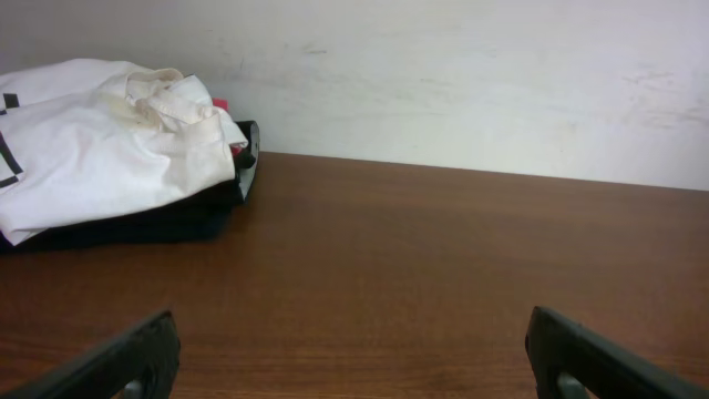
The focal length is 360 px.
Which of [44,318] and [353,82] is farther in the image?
[353,82]

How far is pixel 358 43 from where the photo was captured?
538 millimetres

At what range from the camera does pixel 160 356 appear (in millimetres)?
86

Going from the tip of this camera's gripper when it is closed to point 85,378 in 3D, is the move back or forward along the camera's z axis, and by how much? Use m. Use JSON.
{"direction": "back", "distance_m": 0.032}

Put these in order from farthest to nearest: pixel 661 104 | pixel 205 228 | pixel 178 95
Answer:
pixel 661 104, pixel 205 228, pixel 178 95

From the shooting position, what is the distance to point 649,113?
0.611 meters

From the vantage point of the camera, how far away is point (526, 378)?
28.7cm

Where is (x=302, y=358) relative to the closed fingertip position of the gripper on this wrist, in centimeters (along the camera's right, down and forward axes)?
(-4.0, 9.0, 18.5)

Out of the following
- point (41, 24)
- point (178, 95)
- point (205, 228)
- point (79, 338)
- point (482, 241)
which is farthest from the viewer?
point (41, 24)

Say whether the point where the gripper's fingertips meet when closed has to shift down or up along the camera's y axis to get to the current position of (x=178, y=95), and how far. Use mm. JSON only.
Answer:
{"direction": "up", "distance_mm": 129}

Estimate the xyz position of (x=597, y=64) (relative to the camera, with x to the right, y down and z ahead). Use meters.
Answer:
(0.386, -0.216, 0.567)

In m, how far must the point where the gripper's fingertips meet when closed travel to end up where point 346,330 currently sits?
0.228

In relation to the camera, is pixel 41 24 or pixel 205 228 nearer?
pixel 205 228

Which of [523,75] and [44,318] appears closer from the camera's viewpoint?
[44,318]

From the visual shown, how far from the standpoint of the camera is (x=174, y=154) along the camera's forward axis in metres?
0.322

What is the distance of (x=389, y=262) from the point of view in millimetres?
397

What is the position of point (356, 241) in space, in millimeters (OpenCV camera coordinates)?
(1, 48, 424)

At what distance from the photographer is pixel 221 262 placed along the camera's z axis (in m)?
0.365

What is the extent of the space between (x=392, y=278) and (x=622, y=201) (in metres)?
0.482

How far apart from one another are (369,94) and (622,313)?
1.427ft

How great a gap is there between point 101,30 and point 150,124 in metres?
0.326

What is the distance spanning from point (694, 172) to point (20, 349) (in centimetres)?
98.6

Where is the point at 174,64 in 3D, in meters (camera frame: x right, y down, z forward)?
(-0.275, -0.206, 0.542)

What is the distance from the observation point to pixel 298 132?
0.604 m

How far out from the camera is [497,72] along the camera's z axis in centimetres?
56.8

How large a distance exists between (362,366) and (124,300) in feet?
0.694

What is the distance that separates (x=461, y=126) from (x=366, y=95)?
0.171 metres
